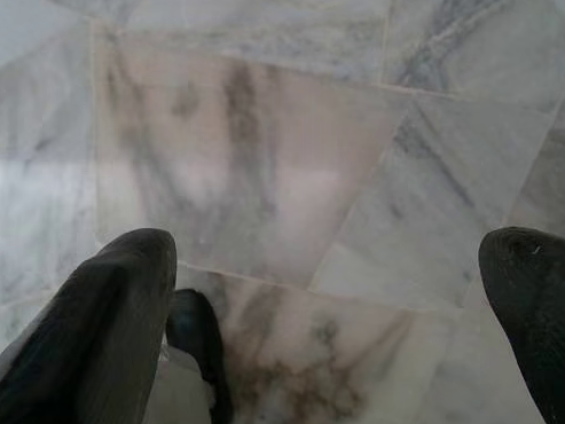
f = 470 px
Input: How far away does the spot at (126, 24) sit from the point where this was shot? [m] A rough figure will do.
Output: 0.69 meters
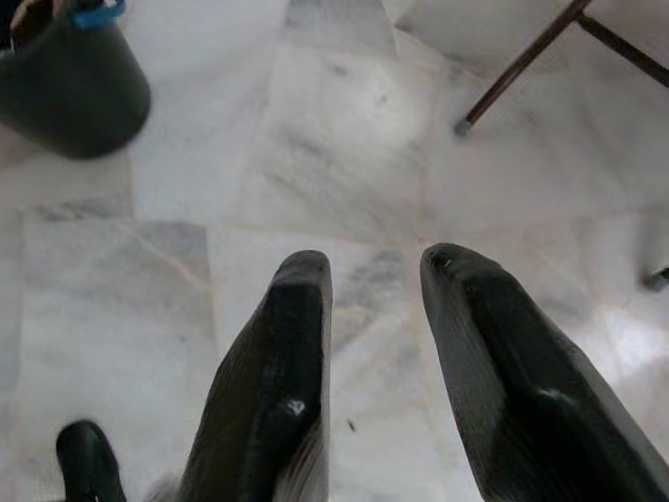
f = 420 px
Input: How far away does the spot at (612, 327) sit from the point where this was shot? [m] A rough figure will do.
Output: 0.72 meters
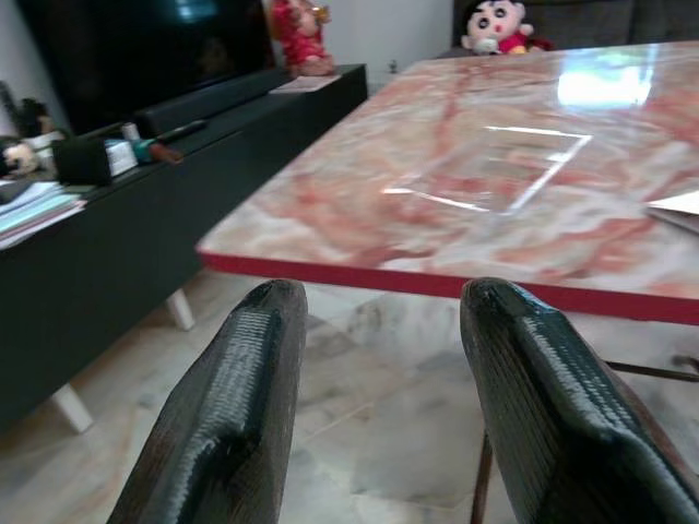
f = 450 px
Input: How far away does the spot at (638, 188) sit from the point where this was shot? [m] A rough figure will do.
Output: 0.36 meters
